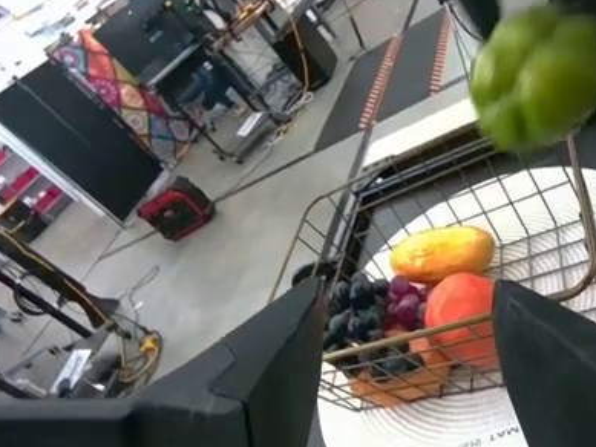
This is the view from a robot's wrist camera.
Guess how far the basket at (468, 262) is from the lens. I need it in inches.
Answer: It's about 17.1 in away.
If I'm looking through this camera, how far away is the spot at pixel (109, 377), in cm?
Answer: 303.6 cm or so.
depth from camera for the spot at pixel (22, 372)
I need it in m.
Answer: Its depth is about 3.743 m.
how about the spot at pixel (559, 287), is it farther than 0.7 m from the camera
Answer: No.
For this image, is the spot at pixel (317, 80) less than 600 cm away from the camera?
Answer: Yes.
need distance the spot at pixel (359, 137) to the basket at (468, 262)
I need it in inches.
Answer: It comes to 108.4 in.
